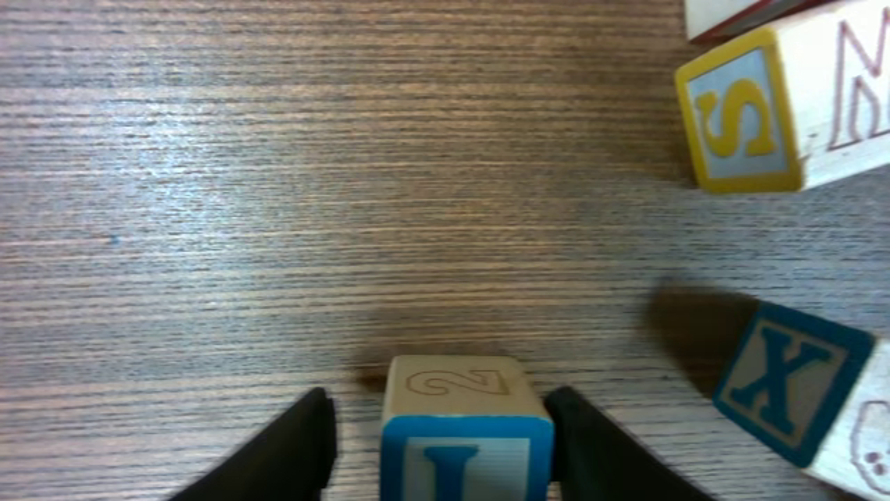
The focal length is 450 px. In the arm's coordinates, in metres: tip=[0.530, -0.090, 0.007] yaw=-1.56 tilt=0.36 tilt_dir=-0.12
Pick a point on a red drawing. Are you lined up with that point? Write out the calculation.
Red drawing: pixel (427, 383)
Going straight down, the gripper lands at: (441, 411)
Offset right in the image ≈ -0.003 m
Offset up in the image ≈ 0.007 m
Image right, in the arm's axes = (cos(yaw), sin(yaw)) = (cos(-1.56), sin(-1.56)) = (0.011, -1.000)
Image up, in the arm's axes = (-sin(yaw), cos(yaw)) = (1.000, 0.011)
Move = offset right * image right + offset up * image up = -0.003 * (0.011, -1.000) + 0.007 * (1.000, 0.011) = (0.007, 0.003) m
New position = tip + move = (0.530, -0.090) + (0.007, 0.003) = (0.537, -0.087) m
Length of the move = sqrt(0.007^2 + 0.003^2) = 0.008 m
Lined up (within 0.02 m)? 0.008 < 0.02, so yes
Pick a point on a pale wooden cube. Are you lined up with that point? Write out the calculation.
Pale wooden cube: pixel (467, 425)
Going straight down, the gripper lands at: (441, 411)
Offset right in the image ≈ 0.004 m
Offset up in the image ≈ 0.005 m, ignoring height (the point only appears below the landing spot because of the viewpoint)
Image right, in the arm's axes = (cos(yaw), sin(yaw)) = (cos(-1.56), sin(-1.56)) = (0.011, -1.000)
Image up, in the arm's axes = (-sin(yaw), cos(yaw)) = (1.000, 0.011)
Move = offset right * image right + offset up * image up = 0.004 * (0.011, -1.000) + 0.005 * (1.000, 0.011) = (0.005, -0.004) m
New position = tip + move = (0.530, -0.090) + (0.005, -0.004) = (0.535, -0.094) m
Length of the move = sqrt(0.005^2 + (-0.004)^2) = 0.006 m
Lined up (within 0.02 m)? 0.006 < 0.02, so yes
